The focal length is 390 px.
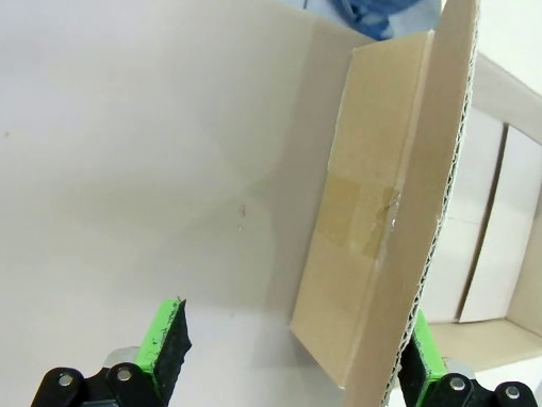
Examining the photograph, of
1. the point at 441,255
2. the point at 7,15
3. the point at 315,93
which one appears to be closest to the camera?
the point at 7,15

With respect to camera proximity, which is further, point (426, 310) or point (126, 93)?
point (426, 310)

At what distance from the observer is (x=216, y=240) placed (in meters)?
0.302

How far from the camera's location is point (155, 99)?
26.6 cm

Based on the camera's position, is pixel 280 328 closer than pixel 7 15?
No

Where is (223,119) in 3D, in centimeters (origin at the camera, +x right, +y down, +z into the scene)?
(-3.6, -6.3, 28.6)

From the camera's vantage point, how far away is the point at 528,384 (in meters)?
0.357

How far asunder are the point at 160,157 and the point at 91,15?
0.120 metres

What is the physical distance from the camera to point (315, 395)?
1.228ft

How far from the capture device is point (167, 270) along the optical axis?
293mm

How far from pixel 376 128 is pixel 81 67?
215 mm

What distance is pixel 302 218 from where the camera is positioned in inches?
12.79

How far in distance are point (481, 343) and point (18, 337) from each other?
465 millimetres

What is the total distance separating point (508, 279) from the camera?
446mm

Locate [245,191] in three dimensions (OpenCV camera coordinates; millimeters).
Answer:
(-20, -10, 303)

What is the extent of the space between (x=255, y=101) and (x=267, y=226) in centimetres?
10.0

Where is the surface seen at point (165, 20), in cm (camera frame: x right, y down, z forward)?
(-7.7, -13.4, 25.6)

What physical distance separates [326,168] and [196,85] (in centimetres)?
12.7

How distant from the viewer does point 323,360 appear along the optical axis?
27.7 centimetres

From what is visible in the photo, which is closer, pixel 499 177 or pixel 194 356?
pixel 194 356

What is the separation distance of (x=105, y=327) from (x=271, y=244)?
15.4 centimetres

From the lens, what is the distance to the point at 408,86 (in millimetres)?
235

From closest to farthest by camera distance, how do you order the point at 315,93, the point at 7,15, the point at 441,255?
the point at 7,15 → the point at 315,93 → the point at 441,255
